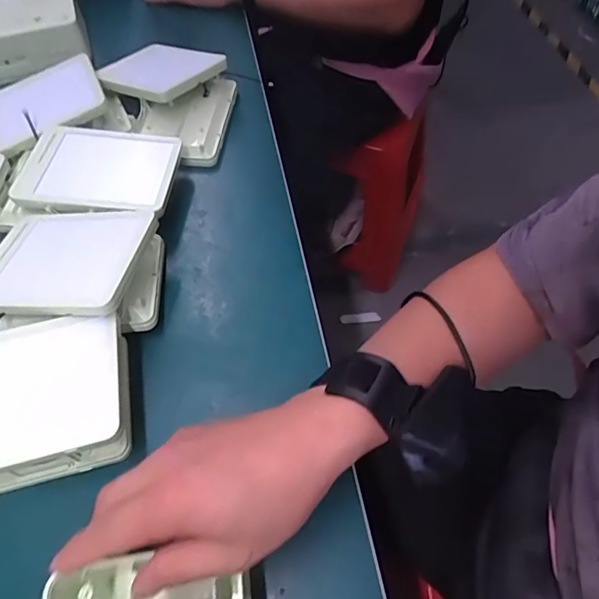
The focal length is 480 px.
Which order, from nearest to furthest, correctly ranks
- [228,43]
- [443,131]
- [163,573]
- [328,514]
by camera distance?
1. [163,573]
2. [328,514]
3. [228,43]
4. [443,131]

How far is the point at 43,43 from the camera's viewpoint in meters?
0.545

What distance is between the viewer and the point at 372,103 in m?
0.820

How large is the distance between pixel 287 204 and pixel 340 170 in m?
0.489

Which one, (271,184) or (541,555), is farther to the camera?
(271,184)

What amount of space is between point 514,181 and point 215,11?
1261 mm

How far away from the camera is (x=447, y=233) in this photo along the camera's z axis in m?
1.377

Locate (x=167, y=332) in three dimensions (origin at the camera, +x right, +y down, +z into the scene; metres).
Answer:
(-0.108, 0.026, 0.401)

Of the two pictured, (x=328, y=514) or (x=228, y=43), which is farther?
(x=228, y=43)

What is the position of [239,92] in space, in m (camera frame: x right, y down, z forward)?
(-0.070, -0.244, 0.552)

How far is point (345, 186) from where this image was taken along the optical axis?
3.189 feet

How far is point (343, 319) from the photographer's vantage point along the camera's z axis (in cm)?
122.3

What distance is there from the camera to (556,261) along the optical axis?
0.297 metres

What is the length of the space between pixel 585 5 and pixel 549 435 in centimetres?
183.5

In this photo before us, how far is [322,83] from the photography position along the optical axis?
2.695 feet

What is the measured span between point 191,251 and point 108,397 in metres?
0.161

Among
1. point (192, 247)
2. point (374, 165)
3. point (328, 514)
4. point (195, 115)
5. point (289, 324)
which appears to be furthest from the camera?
point (374, 165)

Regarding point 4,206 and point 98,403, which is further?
point 4,206

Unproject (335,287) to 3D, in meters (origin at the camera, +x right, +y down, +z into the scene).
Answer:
(0.092, -0.032, 1.217)

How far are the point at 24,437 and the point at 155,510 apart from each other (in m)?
0.131

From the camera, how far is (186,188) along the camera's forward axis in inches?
19.32

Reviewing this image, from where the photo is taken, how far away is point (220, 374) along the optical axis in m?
0.385

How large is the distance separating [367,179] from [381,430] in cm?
75.5
